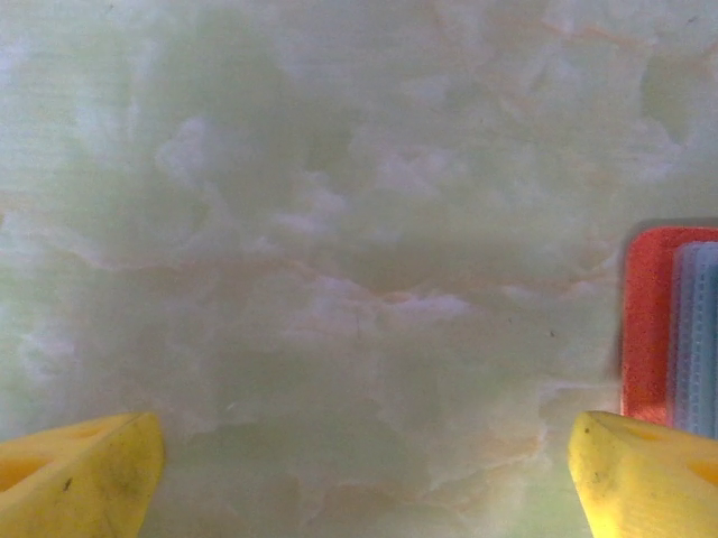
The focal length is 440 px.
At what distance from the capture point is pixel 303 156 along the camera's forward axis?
0.098m

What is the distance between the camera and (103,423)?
0.274 ft

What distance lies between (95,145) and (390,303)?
7.3 cm

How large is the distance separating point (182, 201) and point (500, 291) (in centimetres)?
7.3

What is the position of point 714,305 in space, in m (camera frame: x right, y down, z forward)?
(0.073, 0.008, 0.090)

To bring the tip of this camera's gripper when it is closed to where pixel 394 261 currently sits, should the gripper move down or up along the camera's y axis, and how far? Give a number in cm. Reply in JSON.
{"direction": "up", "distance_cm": 3.1}

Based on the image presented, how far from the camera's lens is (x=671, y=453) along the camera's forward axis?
70 millimetres

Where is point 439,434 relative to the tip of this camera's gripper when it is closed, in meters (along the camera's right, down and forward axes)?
(0.017, 0.007, 0.002)

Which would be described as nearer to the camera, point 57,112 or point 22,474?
point 22,474

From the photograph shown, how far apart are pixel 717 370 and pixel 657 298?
0.058 feet

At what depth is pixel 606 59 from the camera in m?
0.102

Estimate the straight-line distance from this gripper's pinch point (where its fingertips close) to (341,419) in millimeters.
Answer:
6

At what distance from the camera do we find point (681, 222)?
0.101 m

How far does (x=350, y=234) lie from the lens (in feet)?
0.320

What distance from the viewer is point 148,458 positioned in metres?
0.089

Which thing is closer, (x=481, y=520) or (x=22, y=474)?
(x=22, y=474)

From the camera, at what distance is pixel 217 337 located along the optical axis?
96 millimetres

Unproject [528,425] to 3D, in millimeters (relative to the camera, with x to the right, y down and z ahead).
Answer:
(38, 35, 98)

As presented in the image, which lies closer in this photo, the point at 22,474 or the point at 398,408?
the point at 22,474

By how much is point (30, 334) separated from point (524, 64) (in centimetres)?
12.5

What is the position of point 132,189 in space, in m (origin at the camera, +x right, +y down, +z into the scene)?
(-0.049, -0.017, 0.096)

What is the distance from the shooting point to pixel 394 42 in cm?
9.9

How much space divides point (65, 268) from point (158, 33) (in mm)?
56

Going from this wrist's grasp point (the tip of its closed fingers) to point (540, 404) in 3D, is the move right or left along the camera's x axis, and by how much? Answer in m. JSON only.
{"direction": "right", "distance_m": 0.040}
